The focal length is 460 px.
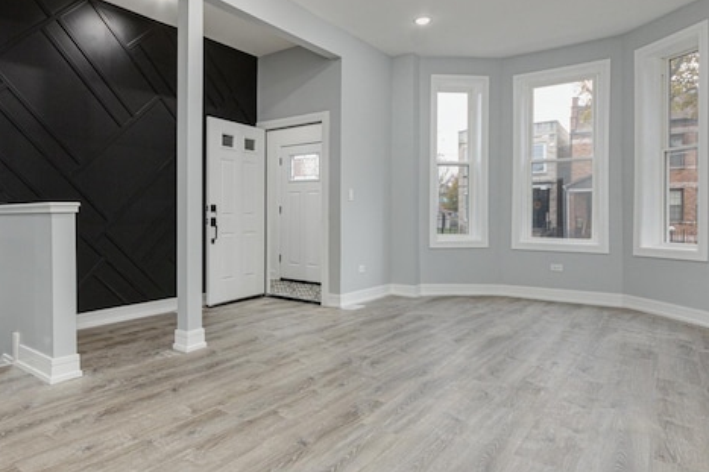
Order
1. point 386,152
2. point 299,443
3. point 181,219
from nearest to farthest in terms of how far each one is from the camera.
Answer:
point 299,443
point 181,219
point 386,152

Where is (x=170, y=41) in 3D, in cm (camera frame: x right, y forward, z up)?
(-198, 468, 210)

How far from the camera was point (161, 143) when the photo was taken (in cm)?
468

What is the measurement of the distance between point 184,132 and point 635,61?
4.78 m

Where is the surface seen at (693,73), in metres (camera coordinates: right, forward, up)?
(3.30, 4.78, 1.61)

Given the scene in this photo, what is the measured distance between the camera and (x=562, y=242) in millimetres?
5789

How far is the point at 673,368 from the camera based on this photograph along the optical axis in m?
3.44

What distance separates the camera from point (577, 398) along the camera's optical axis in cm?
283

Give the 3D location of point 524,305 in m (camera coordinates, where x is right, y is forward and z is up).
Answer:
(1.89, 5.49, -0.77)

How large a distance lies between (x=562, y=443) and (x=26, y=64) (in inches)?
181

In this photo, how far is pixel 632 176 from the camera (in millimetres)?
5250

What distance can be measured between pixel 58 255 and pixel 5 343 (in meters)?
1.06

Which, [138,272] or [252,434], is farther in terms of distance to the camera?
[138,272]

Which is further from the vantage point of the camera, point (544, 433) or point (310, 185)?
point (310, 185)

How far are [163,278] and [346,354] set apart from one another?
92.1 inches

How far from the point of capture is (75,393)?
8.53 feet

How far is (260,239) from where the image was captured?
5.71m

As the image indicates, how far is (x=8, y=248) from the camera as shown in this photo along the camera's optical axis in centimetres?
311

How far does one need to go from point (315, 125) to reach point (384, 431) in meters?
3.99

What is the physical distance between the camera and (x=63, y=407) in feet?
7.92

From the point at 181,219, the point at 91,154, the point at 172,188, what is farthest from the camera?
the point at 172,188

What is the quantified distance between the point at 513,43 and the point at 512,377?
402 cm
